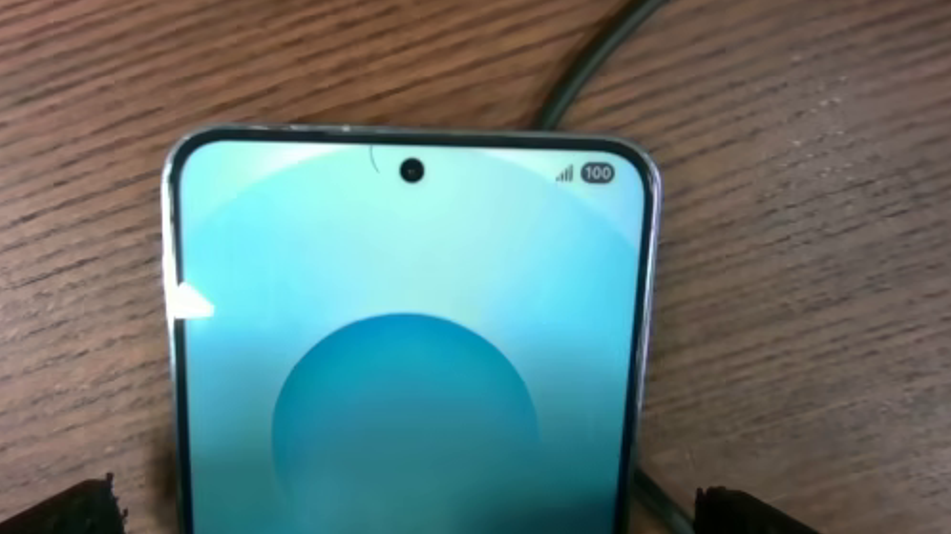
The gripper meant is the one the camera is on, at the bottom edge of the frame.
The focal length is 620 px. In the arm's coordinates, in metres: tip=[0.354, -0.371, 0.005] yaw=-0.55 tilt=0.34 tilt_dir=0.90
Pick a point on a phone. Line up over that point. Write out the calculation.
Phone: at (411, 430)
Where the gripper would land: (414, 513)
Offset right in the image ≈ 0.000 m
Offset up in the image ≈ 0.014 m
Image right, in the arm's axes = (cos(yaw), sin(yaw)) = (cos(-0.55), sin(-0.55)) = (0.853, -0.523)
Image up, in the arm's axes = (-sin(yaw), cos(yaw)) = (0.523, 0.853)
Move = offset right × image right + offset up × image up = 0.000 × (0.853, -0.523) + 0.014 × (0.523, 0.853) = (0.007, 0.012) m
Goal = tip + move = (0.354, -0.371) + (0.007, 0.012) = (0.361, -0.359) m
Length of the move = √(0.007² + 0.012²) = 0.014 m
Lined up already (within 0.02 m)? 0.014 < 0.02, so yes
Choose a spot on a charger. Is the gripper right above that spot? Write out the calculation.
Charger: at (589, 65)
Where the gripper would land: (414, 513)
Offset right in the image ≈ 0.027 m
Offset up in the image ≈ 0.071 m
Image right, in the arm's axes = (cos(yaw), sin(yaw)) = (cos(-0.55), sin(-0.55)) = (0.853, -0.523)
Image up, in the arm's axes = (-sin(yaw), cos(yaw)) = (0.523, 0.853)
Move = offset right × image right + offset up × image up = 0.027 × (0.853, -0.523) + 0.071 × (0.523, 0.853) = (0.060, 0.046) m
Goal = tip + move = (0.354, -0.371) + (0.060, 0.046) = (0.414, -0.325) m
Length of the move = √(0.060² + 0.046²) = 0.076 m
Lined up (within 0.02 m)? 0.076 ≥ 0.02, so no
